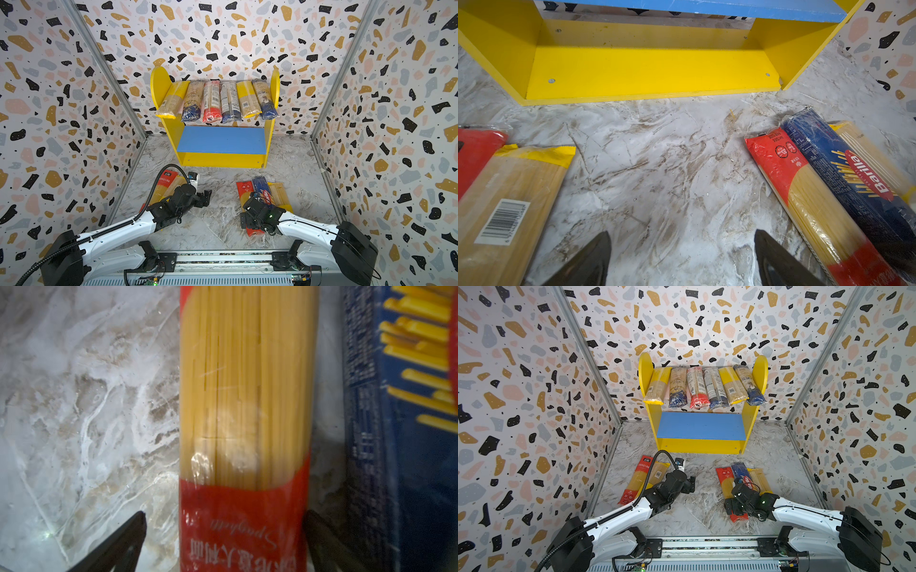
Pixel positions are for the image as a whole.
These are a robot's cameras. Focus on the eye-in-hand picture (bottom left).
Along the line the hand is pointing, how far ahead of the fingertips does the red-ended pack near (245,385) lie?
roughly 2.3 cm
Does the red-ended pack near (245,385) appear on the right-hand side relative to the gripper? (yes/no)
yes
